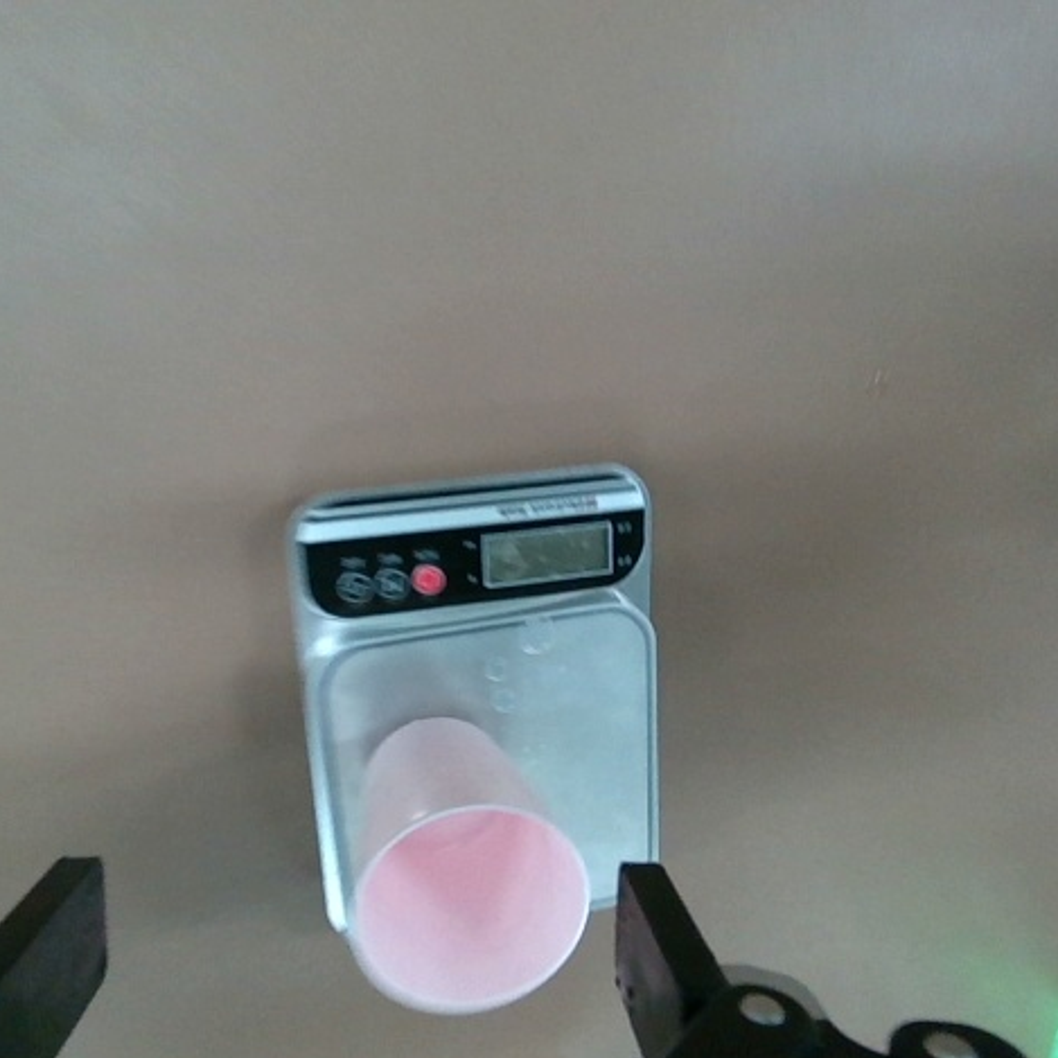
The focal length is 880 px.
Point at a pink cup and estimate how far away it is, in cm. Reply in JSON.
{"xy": [454, 957], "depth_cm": 29.8}
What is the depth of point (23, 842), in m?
0.362
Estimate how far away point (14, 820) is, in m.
0.359
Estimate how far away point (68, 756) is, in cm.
35.5
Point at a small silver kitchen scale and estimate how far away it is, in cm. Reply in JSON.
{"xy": [481, 598], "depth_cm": 34.5}
